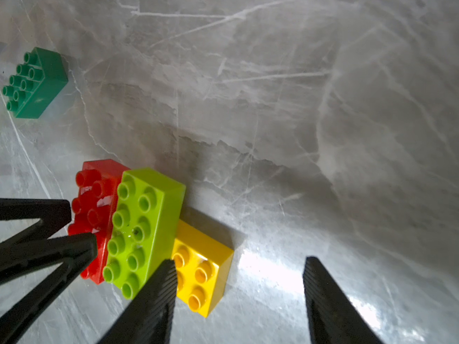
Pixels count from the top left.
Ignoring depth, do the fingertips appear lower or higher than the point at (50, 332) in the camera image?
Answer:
Higher
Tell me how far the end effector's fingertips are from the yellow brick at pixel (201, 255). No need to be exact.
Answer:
Approximately 0.05 m
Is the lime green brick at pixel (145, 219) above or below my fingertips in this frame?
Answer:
Above
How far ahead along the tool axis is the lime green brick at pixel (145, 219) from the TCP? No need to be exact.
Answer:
Approximately 0.03 m
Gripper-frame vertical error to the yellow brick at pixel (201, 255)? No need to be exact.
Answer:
Down: 0.03 m
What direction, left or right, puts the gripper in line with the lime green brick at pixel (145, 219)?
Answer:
Left
